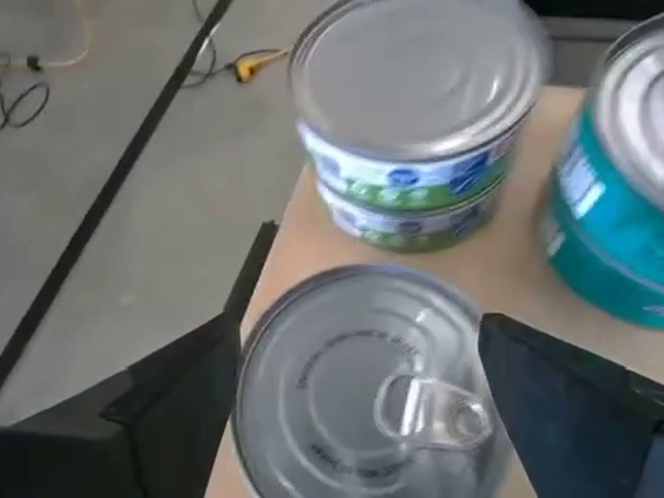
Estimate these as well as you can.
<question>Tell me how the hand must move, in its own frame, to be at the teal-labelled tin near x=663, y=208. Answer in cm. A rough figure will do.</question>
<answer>8 cm right, 3 cm up, 1 cm forward</answer>
